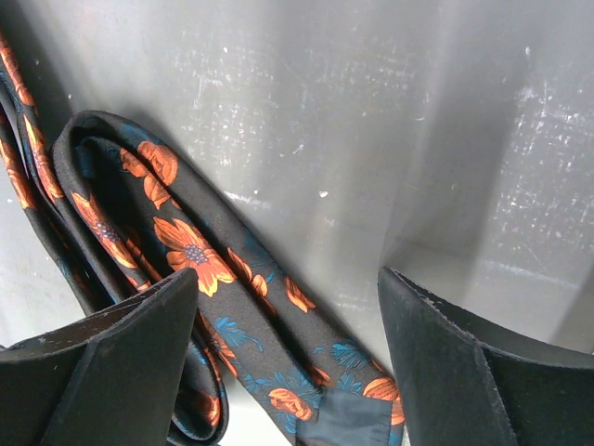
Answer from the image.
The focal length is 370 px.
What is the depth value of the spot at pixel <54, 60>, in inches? 6.5 inches.
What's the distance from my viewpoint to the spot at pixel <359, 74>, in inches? 4.9 inches.
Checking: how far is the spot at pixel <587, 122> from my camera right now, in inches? 4.3 inches.
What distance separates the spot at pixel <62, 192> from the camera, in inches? 6.2 inches.
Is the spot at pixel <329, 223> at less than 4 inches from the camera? No.
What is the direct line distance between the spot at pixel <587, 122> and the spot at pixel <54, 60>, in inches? 8.4 inches.
